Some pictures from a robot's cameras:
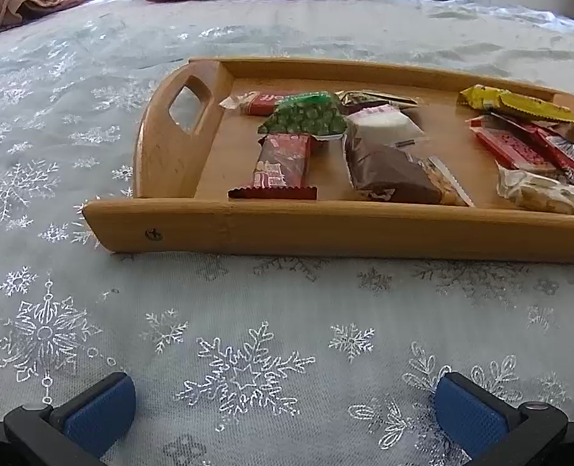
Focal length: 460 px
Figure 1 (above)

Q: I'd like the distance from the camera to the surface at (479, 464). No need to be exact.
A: I'd say 7 centimeters.
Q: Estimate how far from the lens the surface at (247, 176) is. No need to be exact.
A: Somewhere near 25 centimeters.
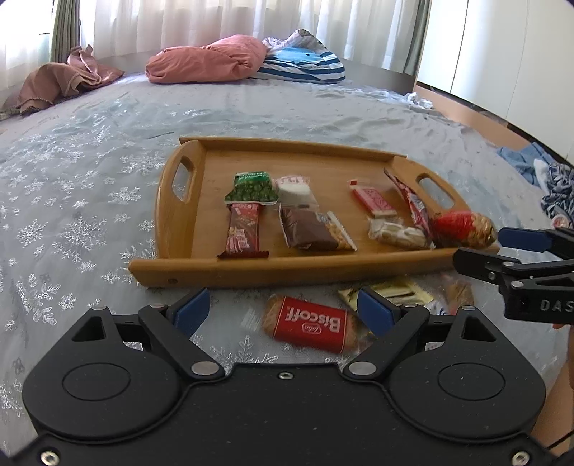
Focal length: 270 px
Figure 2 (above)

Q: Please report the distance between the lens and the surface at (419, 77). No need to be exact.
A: Approximately 140 centimeters.
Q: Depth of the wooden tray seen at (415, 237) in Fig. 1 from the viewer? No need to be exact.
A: Estimated at 19 centimeters.
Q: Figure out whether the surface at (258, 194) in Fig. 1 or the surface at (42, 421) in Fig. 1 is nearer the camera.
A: The nearer one is the surface at (42, 421) in Fig. 1.
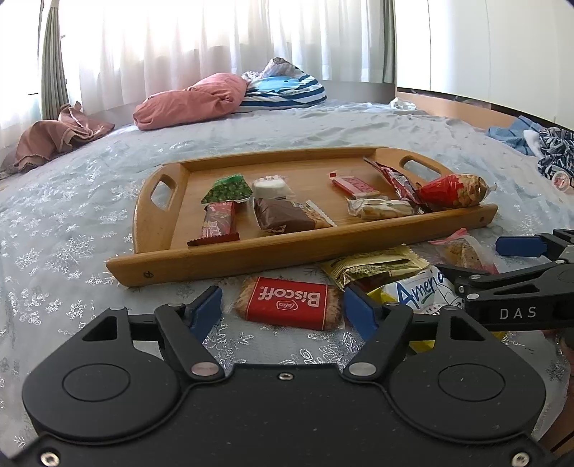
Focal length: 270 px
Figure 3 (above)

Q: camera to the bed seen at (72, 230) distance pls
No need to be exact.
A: Close to 24 centimeters.
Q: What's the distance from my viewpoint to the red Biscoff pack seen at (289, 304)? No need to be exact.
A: Its depth is about 15 centimeters.
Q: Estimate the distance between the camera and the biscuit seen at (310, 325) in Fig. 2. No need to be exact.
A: The biscuit seen at (310, 325) in Fig. 2 sits about 17 centimeters away.
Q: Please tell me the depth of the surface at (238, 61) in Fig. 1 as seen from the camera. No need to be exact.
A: That's 39 centimeters.
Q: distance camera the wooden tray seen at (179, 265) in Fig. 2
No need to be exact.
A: About 17 centimeters from the camera.
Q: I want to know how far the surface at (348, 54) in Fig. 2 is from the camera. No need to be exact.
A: Estimated at 143 centimeters.
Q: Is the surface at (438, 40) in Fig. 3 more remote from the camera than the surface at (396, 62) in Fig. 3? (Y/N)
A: N.
